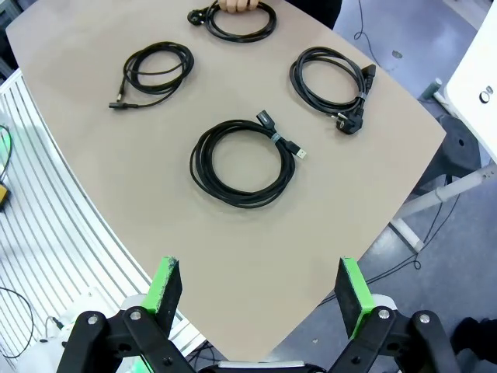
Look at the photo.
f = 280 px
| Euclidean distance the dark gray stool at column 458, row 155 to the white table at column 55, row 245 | 57.7 inches |
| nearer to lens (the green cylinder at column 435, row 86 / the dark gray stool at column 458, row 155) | the dark gray stool |
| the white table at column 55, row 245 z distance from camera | 21.4 inches |
